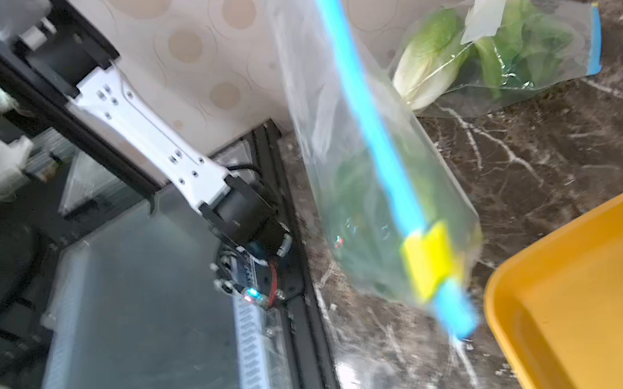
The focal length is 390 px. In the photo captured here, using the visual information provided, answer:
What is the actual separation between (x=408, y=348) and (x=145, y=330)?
452 mm

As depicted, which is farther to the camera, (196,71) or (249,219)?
(196,71)

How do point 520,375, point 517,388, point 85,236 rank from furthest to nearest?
point 85,236, point 517,388, point 520,375

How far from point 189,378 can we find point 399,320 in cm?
31.9

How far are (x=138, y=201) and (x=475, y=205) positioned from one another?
72.3 centimetres

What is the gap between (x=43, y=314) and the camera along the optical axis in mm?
853

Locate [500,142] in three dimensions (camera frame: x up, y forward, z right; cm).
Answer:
(7.2, 55.2, 28.2)

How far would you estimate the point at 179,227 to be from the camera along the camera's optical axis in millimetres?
803

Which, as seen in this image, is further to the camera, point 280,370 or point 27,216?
point 27,216

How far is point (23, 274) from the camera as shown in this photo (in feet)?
4.170

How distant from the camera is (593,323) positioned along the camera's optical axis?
0.374m

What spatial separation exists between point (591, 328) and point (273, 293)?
1.305 ft

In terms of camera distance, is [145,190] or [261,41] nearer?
[261,41]

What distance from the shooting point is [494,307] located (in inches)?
14.53

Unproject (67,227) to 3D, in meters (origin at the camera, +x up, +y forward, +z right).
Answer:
(-0.072, 1.012, -0.568)

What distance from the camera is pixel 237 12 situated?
2.331ft

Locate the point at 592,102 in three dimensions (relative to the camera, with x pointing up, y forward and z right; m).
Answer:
(0.123, 0.514, 0.402)

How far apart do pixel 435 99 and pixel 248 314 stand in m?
0.426

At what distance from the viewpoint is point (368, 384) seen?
463 millimetres

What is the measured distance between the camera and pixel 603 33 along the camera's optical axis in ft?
1.870

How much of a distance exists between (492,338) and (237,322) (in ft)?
1.187

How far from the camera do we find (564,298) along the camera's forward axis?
401mm

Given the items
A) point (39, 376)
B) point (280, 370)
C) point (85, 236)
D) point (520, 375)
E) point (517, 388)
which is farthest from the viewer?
point (85, 236)
